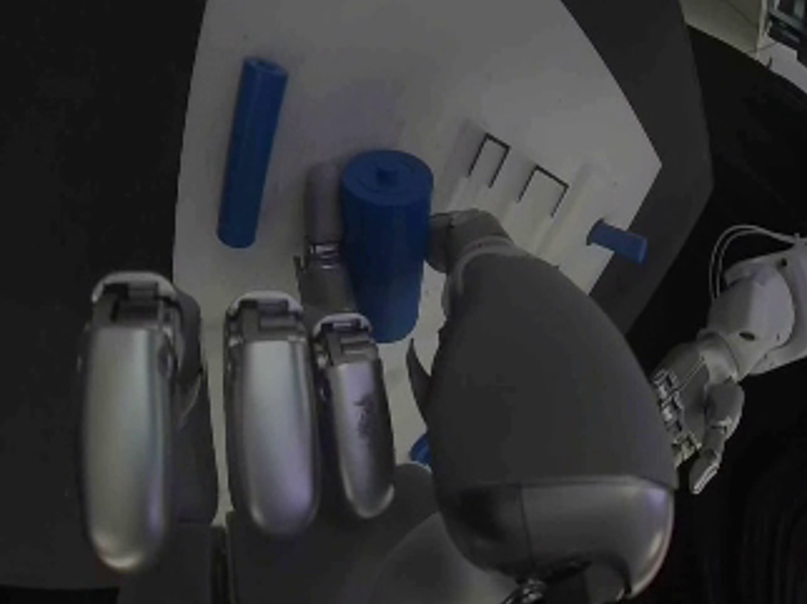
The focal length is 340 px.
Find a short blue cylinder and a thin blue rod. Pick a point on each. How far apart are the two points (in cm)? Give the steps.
Short blue cylinder: pixel (384, 239), depth ≈ 11.4 cm
Thin blue rod: pixel (249, 146), depth ≈ 9.6 cm
Difference in the image plane ≈ 4.7 cm
Depth difference = 11.4 - 9.6 = 1.8 cm
Distance = sqrt(difference in the image plane^2 + depth difference^2) = sqrt(4.7^2 + 1.8^2) = 5.0 cm
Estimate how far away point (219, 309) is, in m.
0.133
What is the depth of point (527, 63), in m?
0.150
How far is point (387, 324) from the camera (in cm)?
13.5
